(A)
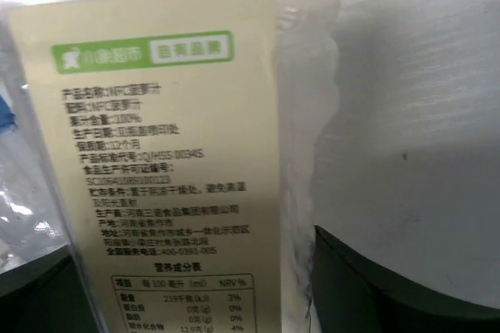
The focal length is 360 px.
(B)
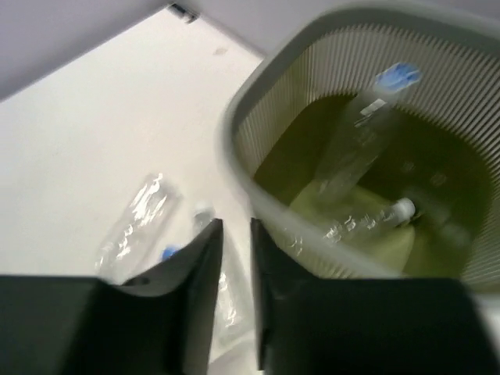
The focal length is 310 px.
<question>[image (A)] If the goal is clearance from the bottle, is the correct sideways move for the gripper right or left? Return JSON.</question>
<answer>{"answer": "right"}</answer>
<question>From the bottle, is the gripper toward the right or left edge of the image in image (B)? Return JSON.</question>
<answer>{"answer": "left"}</answer>
